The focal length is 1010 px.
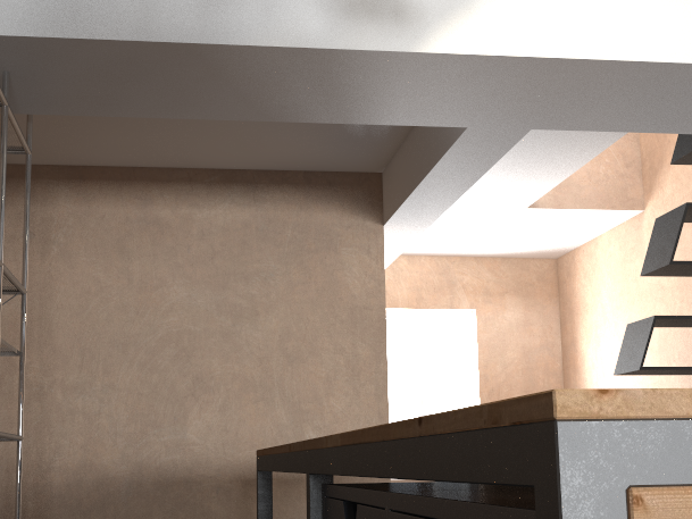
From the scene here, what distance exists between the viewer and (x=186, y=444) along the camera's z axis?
5502mm

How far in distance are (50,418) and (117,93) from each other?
7.70ft

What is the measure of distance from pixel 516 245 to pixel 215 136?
354 centimetres

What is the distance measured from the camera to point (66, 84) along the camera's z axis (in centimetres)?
366

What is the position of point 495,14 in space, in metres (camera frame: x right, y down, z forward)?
(0.52, -0.85, 3.53)

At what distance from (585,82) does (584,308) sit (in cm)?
453

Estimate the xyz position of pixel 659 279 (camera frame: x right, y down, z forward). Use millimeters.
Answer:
(2104, 140, 6822)

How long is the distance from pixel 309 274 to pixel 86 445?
1.57 m

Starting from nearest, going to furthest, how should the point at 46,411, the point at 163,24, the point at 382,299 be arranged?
the point at 163,24
the point at 46,411
the point at 382,299

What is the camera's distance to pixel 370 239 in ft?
19.4

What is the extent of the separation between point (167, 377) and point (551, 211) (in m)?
3.00

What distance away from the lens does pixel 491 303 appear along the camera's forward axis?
333 inches

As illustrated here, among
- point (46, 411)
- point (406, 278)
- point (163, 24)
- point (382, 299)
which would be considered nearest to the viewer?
point (163, 24)

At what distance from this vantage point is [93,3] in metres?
3.30

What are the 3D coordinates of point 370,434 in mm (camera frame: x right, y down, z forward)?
(38, 269, 1538)

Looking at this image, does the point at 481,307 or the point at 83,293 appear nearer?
the point at 83,293

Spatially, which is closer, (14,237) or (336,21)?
(336,21)

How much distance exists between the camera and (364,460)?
5.22ft

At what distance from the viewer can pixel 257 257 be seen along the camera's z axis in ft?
19.0

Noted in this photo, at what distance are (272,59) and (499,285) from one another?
5.33m

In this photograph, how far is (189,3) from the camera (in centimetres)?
336

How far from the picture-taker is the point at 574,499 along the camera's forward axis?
0.78 metres

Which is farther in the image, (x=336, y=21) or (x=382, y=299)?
(x=382, y=299)
